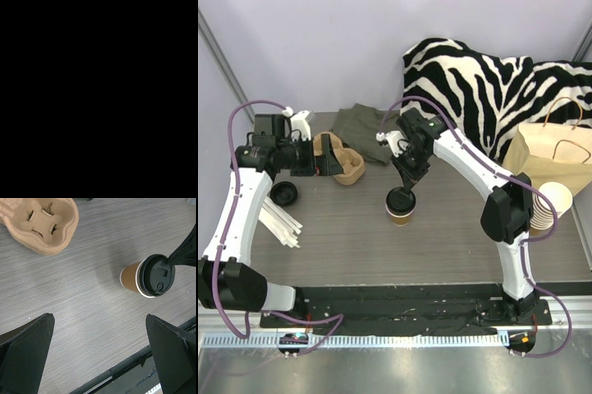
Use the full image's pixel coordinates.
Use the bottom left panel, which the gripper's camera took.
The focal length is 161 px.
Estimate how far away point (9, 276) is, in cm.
31.8
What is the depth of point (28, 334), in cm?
9.6
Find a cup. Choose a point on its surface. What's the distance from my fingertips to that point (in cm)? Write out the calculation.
Where the fingertips would meet: pixel (99, 316), depth ~ 14.9 cm
Cup: pixel (129, 277), depth ~ 36.5 cm
Ahead = object depth - fingertip depth = 36.5 - 14.9 = 21.6 cm
Right of the fingertips ~ 6.3 cm
Down from the fingertips ~ -6.1 cm
Distance = sqrt(ahead**2 + right**2 + down**2) = sqrt(21.6**2 + 6.3**2 + (-6.1)**2) = 23.3 cm
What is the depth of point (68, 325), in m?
0.380
